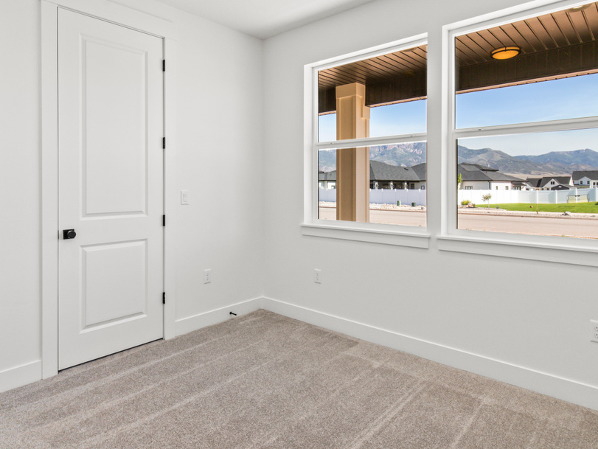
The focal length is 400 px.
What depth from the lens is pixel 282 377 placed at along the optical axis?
2.57 metres

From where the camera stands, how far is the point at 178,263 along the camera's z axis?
326cm

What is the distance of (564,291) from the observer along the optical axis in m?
2.27

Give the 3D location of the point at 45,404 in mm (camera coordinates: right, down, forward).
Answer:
(-1392, 987, 2247)

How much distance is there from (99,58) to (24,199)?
3.46ft

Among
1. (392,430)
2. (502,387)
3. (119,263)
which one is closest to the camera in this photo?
(392,430)

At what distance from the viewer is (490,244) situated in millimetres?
2526

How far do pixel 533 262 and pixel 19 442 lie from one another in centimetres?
285

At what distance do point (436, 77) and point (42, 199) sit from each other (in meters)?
2.68

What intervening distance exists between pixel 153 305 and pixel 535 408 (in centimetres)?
261

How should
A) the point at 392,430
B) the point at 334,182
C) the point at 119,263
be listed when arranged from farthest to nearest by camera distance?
the point at 334,182, the point at 119,263, the point at 392,430

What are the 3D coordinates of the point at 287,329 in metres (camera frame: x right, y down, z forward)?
(-0.09, 0.89, 3.40)

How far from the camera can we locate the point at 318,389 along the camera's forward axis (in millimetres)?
2419

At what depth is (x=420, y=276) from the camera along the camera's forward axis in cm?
286

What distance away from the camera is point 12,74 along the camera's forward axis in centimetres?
235

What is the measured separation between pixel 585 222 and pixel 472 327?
0.92m

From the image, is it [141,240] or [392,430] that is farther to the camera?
[141,240]

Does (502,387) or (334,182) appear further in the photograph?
(334,182)

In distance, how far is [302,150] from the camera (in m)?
3.54

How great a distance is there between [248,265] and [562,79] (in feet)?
9.32

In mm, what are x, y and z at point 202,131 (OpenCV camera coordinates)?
(-808, -781, 3358)

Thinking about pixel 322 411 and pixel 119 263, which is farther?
pixel 119 263

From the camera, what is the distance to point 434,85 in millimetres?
2734
